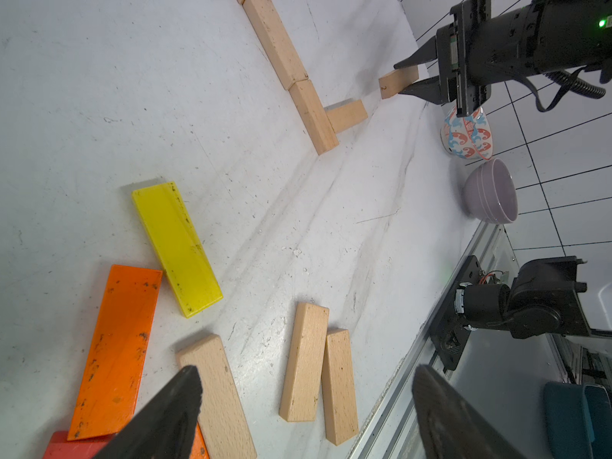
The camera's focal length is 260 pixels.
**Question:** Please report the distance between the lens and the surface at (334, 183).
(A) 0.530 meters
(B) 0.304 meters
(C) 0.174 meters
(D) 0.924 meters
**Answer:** B

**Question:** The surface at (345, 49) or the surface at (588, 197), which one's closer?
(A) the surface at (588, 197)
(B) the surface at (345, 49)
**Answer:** B

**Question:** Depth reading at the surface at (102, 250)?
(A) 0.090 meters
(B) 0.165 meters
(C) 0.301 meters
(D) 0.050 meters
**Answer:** B

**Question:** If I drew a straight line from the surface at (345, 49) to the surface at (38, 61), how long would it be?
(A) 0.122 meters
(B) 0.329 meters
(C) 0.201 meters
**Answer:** B

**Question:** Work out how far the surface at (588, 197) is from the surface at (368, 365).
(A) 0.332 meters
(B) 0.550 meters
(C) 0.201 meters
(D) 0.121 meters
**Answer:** B

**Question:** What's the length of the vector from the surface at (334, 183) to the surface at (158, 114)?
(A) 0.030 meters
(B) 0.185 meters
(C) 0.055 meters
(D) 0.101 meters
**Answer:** B

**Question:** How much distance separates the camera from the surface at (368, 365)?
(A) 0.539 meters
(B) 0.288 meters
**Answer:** B

